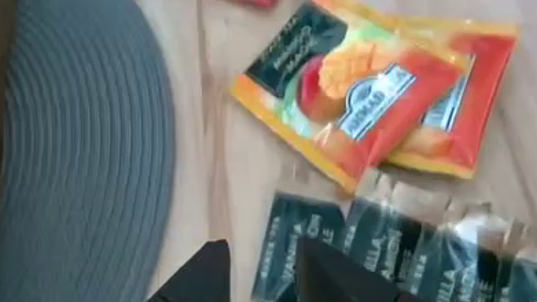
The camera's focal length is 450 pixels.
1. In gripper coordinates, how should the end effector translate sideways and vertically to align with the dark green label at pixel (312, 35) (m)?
Go 0.03 m to the right and 0.05 m up.
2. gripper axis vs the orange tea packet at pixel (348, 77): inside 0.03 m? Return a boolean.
False
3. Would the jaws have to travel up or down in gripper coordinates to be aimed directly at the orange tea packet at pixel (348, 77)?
It's up.
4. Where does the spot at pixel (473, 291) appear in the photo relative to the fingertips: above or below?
In the photo, the spot at pixel (473, 291) is below the fingertips.
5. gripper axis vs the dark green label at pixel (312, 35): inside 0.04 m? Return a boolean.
False
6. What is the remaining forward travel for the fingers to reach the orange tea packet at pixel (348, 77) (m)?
Close to 0.08 m.
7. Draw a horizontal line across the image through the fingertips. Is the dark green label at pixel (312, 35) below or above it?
In the image, the dark green label at pixel (312, 35) is above the fingertips.
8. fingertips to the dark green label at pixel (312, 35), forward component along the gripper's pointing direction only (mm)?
Around 105 mm to go.
